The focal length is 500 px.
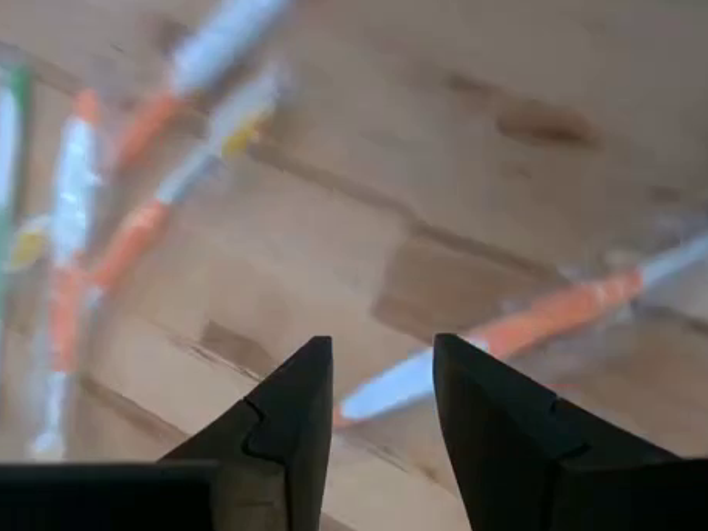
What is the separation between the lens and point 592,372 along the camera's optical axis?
0.163 m

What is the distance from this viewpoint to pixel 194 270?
0.673ft

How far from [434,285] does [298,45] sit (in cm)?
9.6

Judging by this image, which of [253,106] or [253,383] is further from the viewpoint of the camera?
[253,383]

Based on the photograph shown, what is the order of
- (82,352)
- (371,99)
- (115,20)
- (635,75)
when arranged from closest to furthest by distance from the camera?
(635,75)
(371,99)
(115,20)
(82,352)

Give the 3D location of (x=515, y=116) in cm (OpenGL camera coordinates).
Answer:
(5.0, 4.6, -15.5)

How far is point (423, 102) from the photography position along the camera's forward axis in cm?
16.3

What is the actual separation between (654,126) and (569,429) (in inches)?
4.59

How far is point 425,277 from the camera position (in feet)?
0.573

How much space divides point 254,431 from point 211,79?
0.515 ft

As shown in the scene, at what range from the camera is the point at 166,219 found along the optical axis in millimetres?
204

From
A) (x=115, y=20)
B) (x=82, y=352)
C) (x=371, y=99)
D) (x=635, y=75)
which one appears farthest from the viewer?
(x=82, y=352)

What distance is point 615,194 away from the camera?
0.495 feet

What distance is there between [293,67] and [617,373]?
0.149 meters

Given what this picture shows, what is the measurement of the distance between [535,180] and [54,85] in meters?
0.199

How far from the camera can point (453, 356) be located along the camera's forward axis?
0.300ft

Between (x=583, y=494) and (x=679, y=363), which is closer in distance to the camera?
(x=583, y=494)

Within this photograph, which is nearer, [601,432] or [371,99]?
[601,432]

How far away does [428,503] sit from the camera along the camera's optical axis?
19.2cm

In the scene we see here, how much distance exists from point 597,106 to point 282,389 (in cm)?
12.8

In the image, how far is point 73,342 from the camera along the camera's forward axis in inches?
9.27

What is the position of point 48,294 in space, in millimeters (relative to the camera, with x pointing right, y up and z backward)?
(-147, -14, -235)

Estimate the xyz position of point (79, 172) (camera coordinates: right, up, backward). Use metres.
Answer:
(-0.119, 0.040, -0.214)
